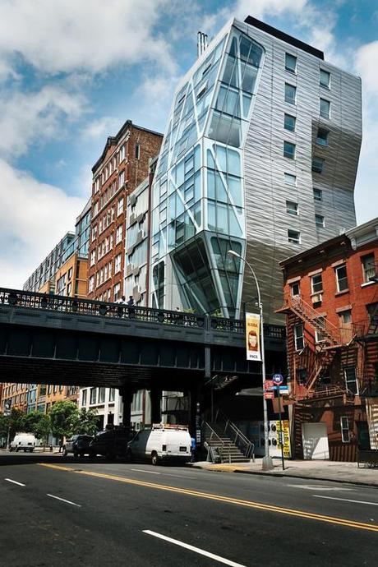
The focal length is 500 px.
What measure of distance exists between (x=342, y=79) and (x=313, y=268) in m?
39.5

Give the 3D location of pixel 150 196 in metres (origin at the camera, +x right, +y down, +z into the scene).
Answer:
(-4.97, -11.27, 64.94)

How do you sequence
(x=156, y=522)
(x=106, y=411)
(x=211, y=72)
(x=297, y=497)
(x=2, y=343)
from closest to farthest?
1. (x=156, y=522)
2. (x=297, y=497)
3. (x=2, y=343)
4. (x=211, y=72)
5. (x=106, y=411)

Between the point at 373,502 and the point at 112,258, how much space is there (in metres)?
66.5

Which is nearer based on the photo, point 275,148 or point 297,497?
point 297,497

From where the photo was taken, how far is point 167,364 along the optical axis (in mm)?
34469

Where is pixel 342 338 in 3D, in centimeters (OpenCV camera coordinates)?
(975, 348, 3178)

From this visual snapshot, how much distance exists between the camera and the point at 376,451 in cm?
2308

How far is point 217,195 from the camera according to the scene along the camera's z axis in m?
51.2

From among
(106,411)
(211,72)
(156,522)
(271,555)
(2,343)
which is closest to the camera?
(271,555)

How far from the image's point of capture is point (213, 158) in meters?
51.8

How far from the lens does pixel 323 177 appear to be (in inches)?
2381

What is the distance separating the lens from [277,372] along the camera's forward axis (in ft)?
130

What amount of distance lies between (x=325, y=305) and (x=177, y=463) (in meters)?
14.4

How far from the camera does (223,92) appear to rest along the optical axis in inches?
2104

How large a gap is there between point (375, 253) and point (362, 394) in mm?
8522

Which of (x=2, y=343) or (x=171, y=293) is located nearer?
(x=2, y=343)

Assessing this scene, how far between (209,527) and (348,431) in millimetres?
23747

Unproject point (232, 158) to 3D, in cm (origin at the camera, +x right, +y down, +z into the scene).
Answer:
(471, -1343, 5350)

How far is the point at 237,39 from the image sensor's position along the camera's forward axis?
5469cm

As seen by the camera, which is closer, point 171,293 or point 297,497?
point 297,497

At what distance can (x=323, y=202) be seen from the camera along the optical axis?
59.7 metres

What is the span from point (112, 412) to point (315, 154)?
41.4 meters
